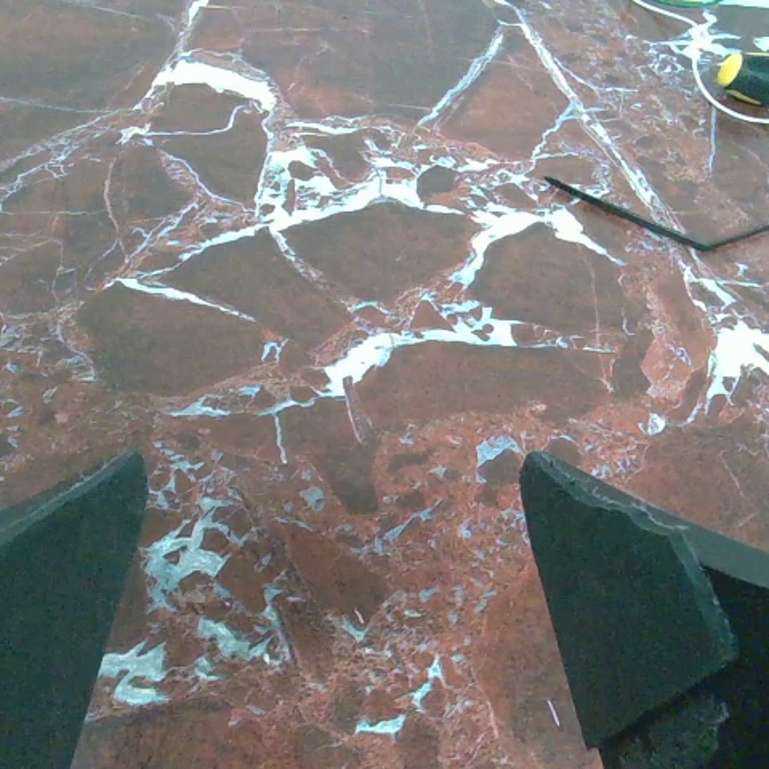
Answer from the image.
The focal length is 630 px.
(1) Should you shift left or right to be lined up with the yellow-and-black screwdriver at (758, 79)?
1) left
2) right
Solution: 2) right
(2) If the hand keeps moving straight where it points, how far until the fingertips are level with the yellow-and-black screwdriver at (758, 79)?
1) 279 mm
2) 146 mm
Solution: 1) 279 mm
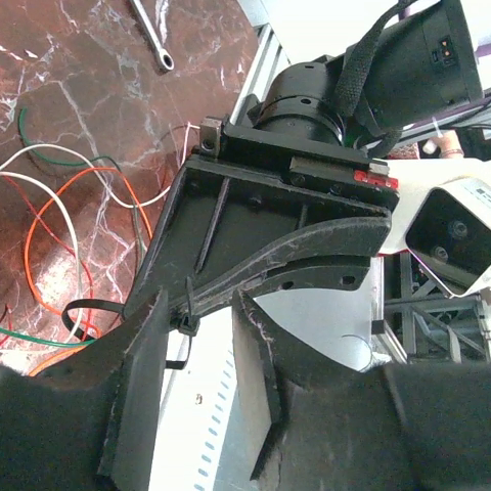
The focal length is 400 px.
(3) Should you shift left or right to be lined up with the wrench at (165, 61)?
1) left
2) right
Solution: 1) left
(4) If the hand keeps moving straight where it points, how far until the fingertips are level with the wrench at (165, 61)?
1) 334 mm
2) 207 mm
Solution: 1) 334 mm
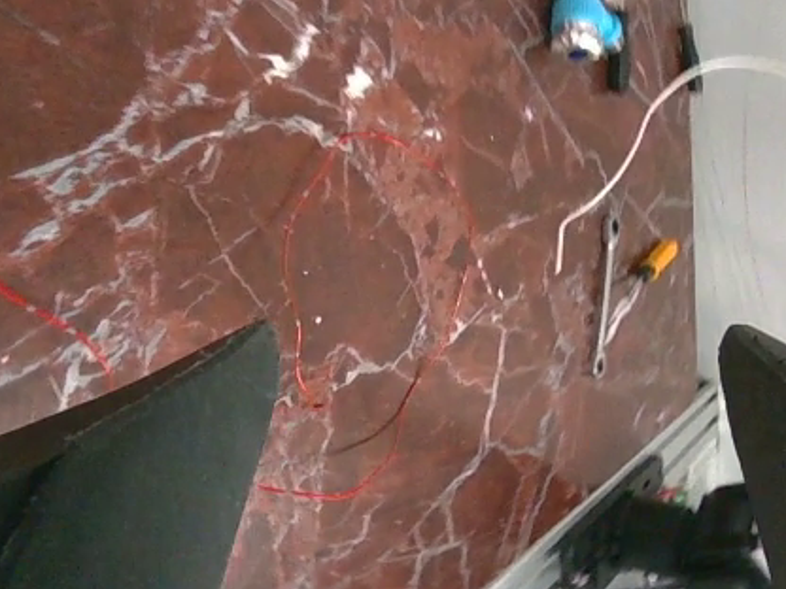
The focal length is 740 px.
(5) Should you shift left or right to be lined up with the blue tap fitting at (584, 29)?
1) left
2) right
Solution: 2) right
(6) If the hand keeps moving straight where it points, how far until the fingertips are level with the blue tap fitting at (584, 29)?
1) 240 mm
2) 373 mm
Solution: 2) 373 mm
